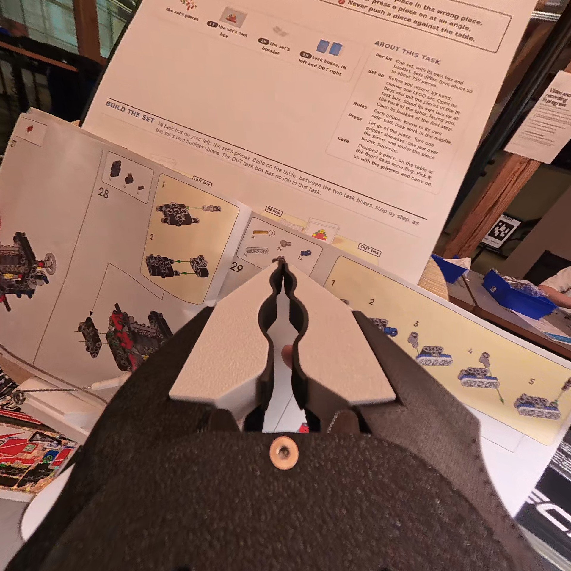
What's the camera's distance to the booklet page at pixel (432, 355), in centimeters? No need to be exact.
Approximately 16 centimeters.
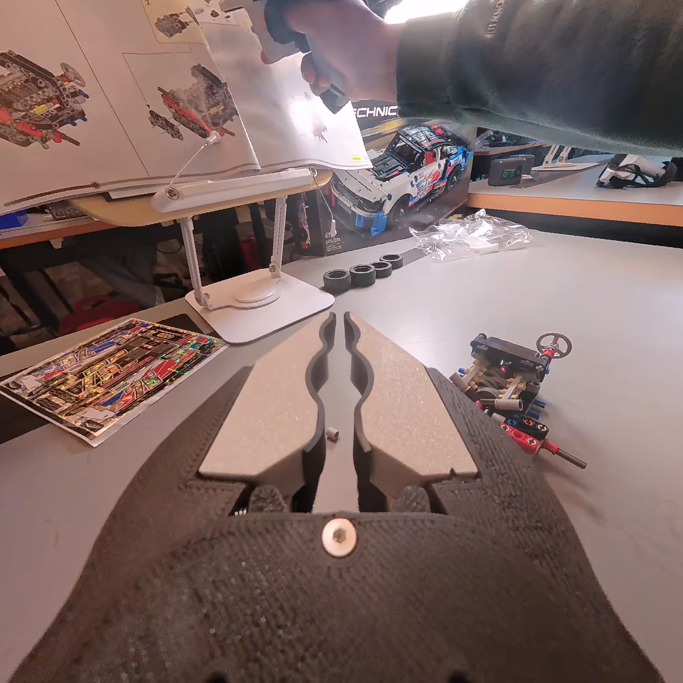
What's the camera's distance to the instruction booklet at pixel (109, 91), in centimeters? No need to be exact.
Approximately 25 centimeters.
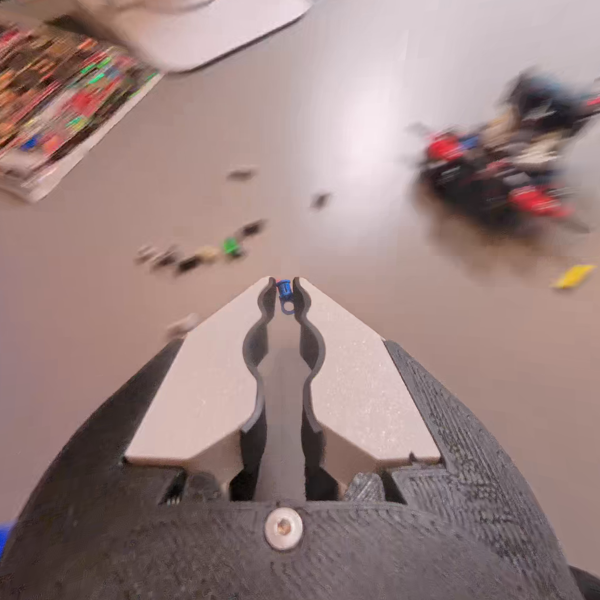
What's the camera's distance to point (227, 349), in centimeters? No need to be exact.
Approximately 9 centimeters.
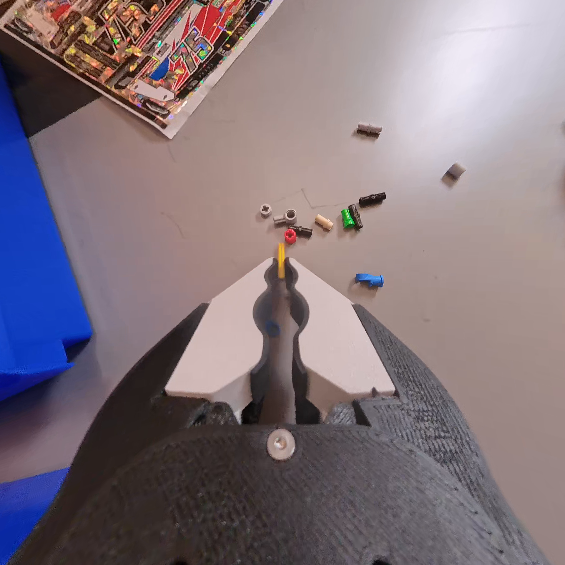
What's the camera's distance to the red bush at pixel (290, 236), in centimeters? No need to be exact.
Approximately 16 centimeters.
